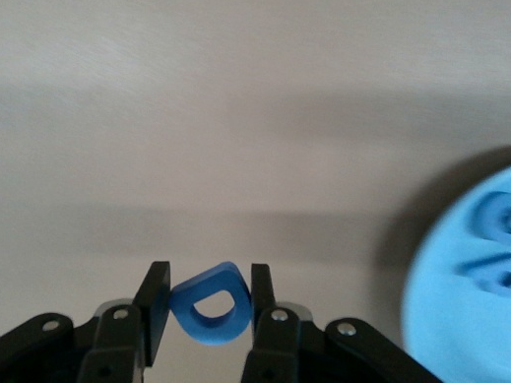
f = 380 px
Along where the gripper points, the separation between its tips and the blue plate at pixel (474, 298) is 0.07 metres.
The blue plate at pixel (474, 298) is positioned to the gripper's right.
